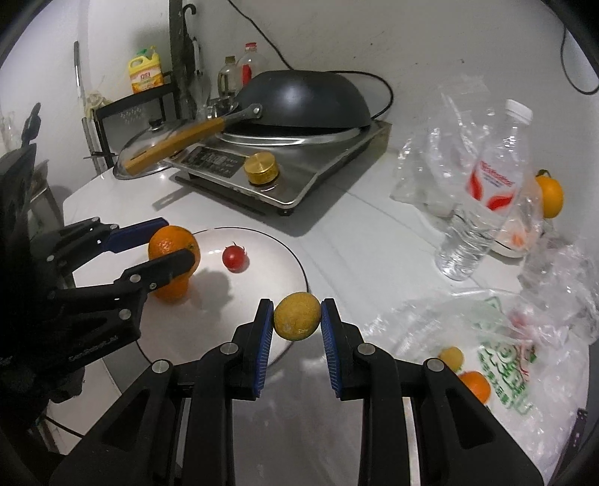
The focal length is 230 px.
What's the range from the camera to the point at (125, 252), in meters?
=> 0.272 m
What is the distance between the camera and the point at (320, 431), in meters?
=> 0.136 m
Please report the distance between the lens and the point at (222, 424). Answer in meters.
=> 0.045 m
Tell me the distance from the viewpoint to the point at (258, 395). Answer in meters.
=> 0.066 m
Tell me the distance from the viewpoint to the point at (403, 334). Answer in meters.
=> 0.185 m
